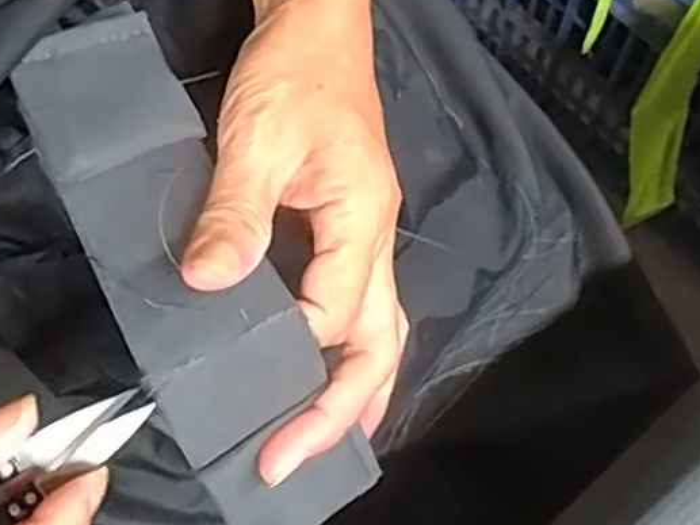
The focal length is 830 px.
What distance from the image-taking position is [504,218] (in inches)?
15.47

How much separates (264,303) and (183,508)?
158mm

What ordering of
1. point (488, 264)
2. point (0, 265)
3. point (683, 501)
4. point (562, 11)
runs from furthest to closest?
point (562, 11)
point (488, 264)
point (0, 265)
point (683, 501)

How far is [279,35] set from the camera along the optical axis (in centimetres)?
24.4

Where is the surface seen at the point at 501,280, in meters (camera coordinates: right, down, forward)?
(0.073, 0.009, 0.396)

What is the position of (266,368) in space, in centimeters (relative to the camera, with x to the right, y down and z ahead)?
(-2.3, 2.9, 23.1)

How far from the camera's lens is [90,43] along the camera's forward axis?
252mm

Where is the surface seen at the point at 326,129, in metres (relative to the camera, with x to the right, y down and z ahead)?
(-0.007, -0.038, 0.236)

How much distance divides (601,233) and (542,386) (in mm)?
84

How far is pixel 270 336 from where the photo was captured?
22.8 cm

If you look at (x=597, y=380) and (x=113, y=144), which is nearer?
(x=113, y=144)

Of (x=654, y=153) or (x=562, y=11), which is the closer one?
(x=654, y=153)

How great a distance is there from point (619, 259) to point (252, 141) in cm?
24.7

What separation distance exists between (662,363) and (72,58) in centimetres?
30.1

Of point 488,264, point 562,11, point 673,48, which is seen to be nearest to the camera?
point 488,264

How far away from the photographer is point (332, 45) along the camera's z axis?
24.6 cm

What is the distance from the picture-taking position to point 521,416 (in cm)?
40.0

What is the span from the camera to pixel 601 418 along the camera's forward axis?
395mm

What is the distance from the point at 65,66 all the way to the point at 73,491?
121 millimetres

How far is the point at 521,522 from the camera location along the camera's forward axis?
38.2 cm

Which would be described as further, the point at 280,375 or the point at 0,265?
the point at 0,265

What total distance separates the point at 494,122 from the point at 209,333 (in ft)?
0.70

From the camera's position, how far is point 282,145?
0.23 metres
